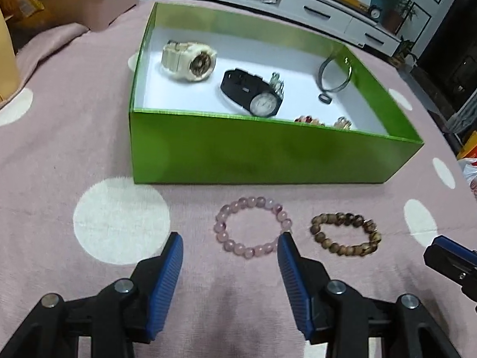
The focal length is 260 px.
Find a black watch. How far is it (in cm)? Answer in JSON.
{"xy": [260, 97], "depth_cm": 24.5}
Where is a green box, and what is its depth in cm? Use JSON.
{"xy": [177, 146], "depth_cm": 16.0}
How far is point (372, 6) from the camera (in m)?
1.651
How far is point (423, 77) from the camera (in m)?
2.092
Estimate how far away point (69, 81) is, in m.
0.234
